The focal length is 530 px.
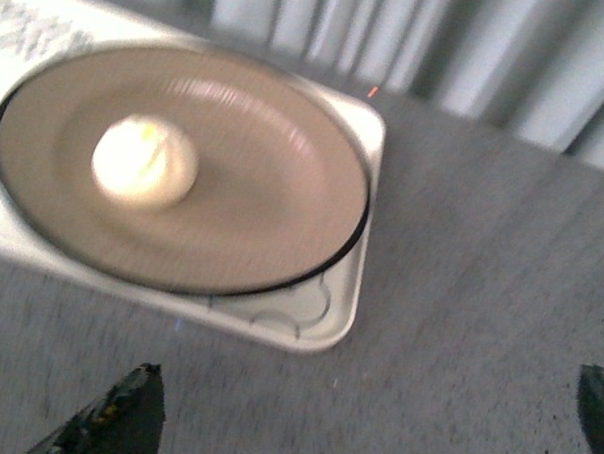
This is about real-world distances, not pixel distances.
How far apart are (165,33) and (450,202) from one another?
0.994ft

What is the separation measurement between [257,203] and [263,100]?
0.317 ft

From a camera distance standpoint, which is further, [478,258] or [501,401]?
[478,258]

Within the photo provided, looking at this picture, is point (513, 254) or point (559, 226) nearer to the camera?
point (513, 254)

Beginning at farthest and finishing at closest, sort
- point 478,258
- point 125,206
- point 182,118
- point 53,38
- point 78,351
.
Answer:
1. point 53,38
2. point 478,258
3. point 182,118
4. point 125,206
5. point 78,351

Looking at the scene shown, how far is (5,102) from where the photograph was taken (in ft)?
1.03

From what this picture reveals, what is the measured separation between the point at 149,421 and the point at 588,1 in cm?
54.8

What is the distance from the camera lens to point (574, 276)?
1.427 ft

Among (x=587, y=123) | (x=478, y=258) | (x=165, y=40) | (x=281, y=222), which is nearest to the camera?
(x=281, y=222)

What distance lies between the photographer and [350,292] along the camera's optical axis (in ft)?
1.13

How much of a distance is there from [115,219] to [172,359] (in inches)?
3.34

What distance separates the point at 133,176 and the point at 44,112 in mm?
78

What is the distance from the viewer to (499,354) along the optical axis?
0.35 m

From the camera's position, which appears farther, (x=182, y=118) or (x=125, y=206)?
(x=182, y=118)

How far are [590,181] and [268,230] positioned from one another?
0.40 metres

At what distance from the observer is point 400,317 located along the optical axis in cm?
35.0

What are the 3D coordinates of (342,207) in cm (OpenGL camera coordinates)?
(2.6, 1.2, -33.9)

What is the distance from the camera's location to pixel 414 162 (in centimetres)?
48.6

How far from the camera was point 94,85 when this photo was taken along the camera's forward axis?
0.36m

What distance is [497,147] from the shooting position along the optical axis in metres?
0.55

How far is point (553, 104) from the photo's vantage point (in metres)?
0.55

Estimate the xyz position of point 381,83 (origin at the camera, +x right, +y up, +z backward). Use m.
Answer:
(0.084, 0.150, -0.560)

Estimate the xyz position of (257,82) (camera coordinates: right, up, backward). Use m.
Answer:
(-0.033, 0.109, -0.406)
